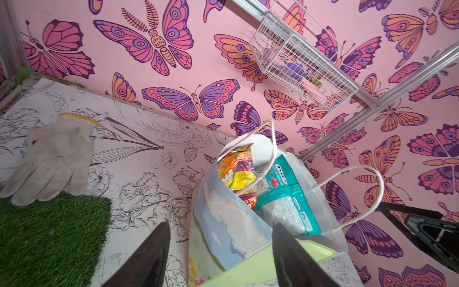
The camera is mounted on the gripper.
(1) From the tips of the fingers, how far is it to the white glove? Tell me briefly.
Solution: Measured at the fingertips, my distance to the white glove is 421 mm.
